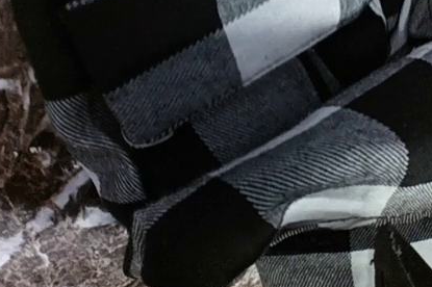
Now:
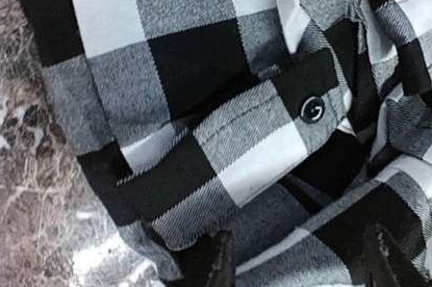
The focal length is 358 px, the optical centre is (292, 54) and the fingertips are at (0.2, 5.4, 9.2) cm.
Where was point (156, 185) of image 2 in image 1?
[129, 21]
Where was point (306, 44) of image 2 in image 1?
out of view
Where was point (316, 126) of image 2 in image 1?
out of view
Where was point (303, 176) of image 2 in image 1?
[325, 57]
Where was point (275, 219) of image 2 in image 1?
[285, 113]
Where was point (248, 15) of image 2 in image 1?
out of view
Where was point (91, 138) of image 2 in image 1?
out of view
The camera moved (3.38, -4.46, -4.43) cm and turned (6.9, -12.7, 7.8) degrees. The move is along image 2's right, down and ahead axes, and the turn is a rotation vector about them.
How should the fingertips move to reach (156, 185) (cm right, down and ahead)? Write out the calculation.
Match in image 1: (129, 21)
Lens distortion: too large to triangulate
Estimated depth ~ 12.6 cm
Right of the camera ~ -5.3 cm
Down from the camera ~ 5.1 cm
Offset = (right, down, depth) - fingertips = (-5.3, 5.1, 12.6) - (0.2, 5.4, 9.2) = (-5.5, -0.3, 3.4) cm
Would closing now pinch that exact spot? no
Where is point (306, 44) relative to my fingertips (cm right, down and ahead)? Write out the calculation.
Match in image 1: out of view, so can't triangulate
Estimated depth ~ 15.6 cm
Right of the camera = (x - centre x) * depth / focal length = (306 - 292) * 15.6 / 358 = 0.6 cm
Down from the camera = (y - centre y) * depth / focal length = (44 - 54) * 15.6 / 358 = -0.4 cm
Offset = (right, down, depth) - fingertips = (0.6, -0.4, 15.6) - (0.2, 5.4, 9.2) = (0.4, -5.8, 6.4) cm
Would closing now pinch that exact spot? no
